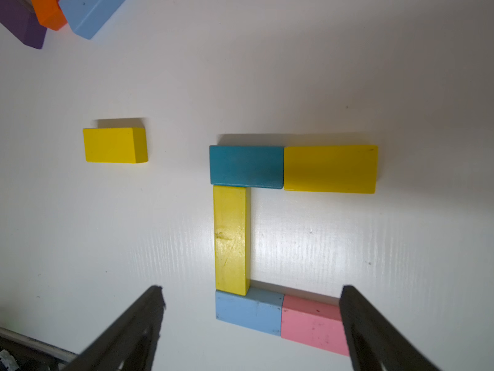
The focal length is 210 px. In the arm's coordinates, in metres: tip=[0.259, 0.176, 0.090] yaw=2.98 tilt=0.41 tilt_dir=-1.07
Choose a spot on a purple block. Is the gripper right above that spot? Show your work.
Purple block: at (14, 13)
Where the gripper would land: (274, 233)
Error right in the picture ≈ -0.249 m
Error up in the picture ≈ 0.182 m
Picture right, in the arm's axes = (cos(yaw), sin(yaw)) = (cos(2.98), sin(2.98)) = (-0.987, 0.161)
Picture up, in the arm's axes = (-sin(yaw), cos(yaw)) = (-0.161, -0.987)
Move = error right × picture right + error up × picture up = -0.249 × (-0.987, 0.161) + 0.182 × (-0.161, -0.987) = (0.216, -0.220) m
Target = tip + move = (0.259, 0.176) + (0.216, -0.220) = (0.475, -0.044) m
Length of the move = √(0.216² + (-0.220)²) = 0.308 m
Lined up (within 0.02 m)? 0.308 ≥ 0.02, so no
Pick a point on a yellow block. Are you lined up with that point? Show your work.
Yellow block: at (335, 168)
Where the gripper would land: (274, 233)
Error right in the picture ≈ 0.042 m
Error up in the picture ≈ 0.053 m
Picture right, in the arm's axes = (cos(yaw), sin(yaw)) = (cos(2.98), sin(2.98)) = (-0.987, 0.161)
Picture up, in the arm's axes = (-sin(yaw), cos(yaw)) = (-0.161, -0.987)
Move = error right × picture right + error up × picture up = 0.042 × (-0.987, 0.161) + 0.053 × (-0.161, -0.987) = (-0.050, -0.046) m
Target = tip + move = (0.259, 0.176) + (-0.050, -0.046) = (0.209, 0.130) m
Length of the move = √((-0.050)² + (-0.046)²) = 0.068 m
Lined up (within 0.02 m)? 0.068 ≥ 0.02, so no
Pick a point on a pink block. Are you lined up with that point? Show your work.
Pink block: at (311, 320)
Where the gripper would land: (274, 233)
Error right in the picture ≈ 0.031 m
Error up in the picture ≈ -0.060 m
Picture right, in the arm's axes = (cos(yaw), sin(yaw)) = (cos(2.98), sin(2.98)) = (-0.987, 0.161)
Picture up, in the arm's axes = (-sin(yaw), cos(yaw)) = (-0.161, -0.987)
Move = error right × picture right + error up × picture up = 0.031 × (-0.987, 0.161) + (-0.060) × (-0.161, -0.987) = (-0.021, 0.064) m
Target = tip + move = (0.259, 0.176) + (-0.021, 0.064) = (0.238, 0.240) m
Length of the move = √((-0.021)² + 0.064²) = 0.067 m
Lined up (within 0.02 m)? 0.067 ≥ 0.02, so no
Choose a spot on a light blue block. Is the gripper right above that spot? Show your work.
Light blue block: at (253, 311)
Where the gripper would land: (274, 233)
Error right in the picture ≈ -0.016 m
Error up in the picture ≈ -0.062 m
Picture right, in the arm's axes = (cos(yaw), sin(yaw)) = (cos(2.98), sin(2.98)) = (-0.987, 0.161)
Picture up, in the arm's axes = (-sin(yaw), cos(yaw)) = (-0.161, -0.987)
Move = error right × picture right + error up × picture up = -0.016 × (-0.987, 0.161) + (-0.062) × (-0.161, -0.987) = (0.026, 0.059) m
Target = tip + move = (0.259, 0.176) + (0.026, 0.059) = (0.285, 0.235) m
Length of the move = √(0.026² + 0.059²) = 0.064 m
Lined up (within 0.02 m)? 0.064 ≥ 0.02, so no
